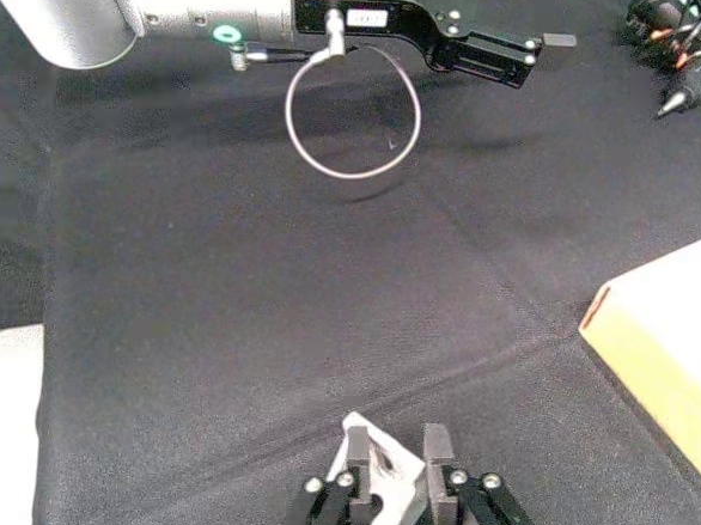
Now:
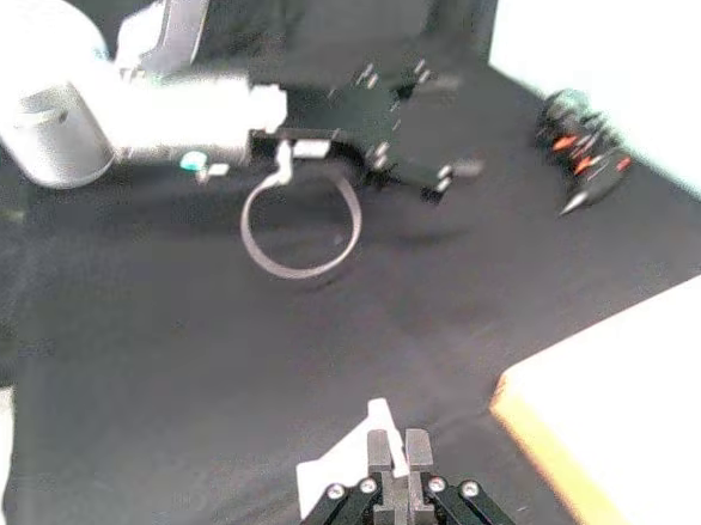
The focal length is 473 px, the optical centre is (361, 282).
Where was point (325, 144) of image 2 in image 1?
[384, 13]
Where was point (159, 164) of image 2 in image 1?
[191, 67]
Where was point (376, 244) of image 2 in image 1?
[436, 150]
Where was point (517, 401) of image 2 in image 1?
[617, 321]
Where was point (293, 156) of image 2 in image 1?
[346, 26]
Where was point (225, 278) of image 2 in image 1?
[266, 186]
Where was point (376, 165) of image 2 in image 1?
[449, 31]
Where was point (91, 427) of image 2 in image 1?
[123, 341]
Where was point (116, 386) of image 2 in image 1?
[149, 299]
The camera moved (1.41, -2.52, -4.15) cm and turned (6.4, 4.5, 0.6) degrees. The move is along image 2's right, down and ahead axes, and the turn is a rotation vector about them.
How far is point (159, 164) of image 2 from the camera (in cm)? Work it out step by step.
Match in image 1: (191, 67)
Lens distortion: small
With the camera's turn undone = (191, 67) rotated by (-6.4, -4.5, -0.6) degrees = (154, 124)
Disparity in y = 124 - 164 = -40 px
Pixels from centre = 124 - 282 = -158 px
Depth = (focal length * move down - pixels from centre * move ahead) / disparity = (473 * (-2.52) - (-158) * (-4.15)) / (-40) = (-1191.96 - 655.7) / (-40) = -1847.66 / (-40) = 46.2 cm
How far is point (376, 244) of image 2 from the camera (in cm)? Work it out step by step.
Match in image 1: (436, 150)
Lens distortion: small
With the camera's turn undone = (436, 150) rotated by (-6.4, -4.5, -0.6) degrees = (396, 206)
Disparity in y = 206 - 244 = -38 px
Pixels from centre = 206 - 282 = -76 px
Depth = (focal length * move down - pixels from centre * move ahead) / disparity = (473 * (-2.52) - (-76) * (-4.15)) / (-38) = (-1191.96 - 315.4) / (-38) = -1507.36 / (-38) = 39.7 cm
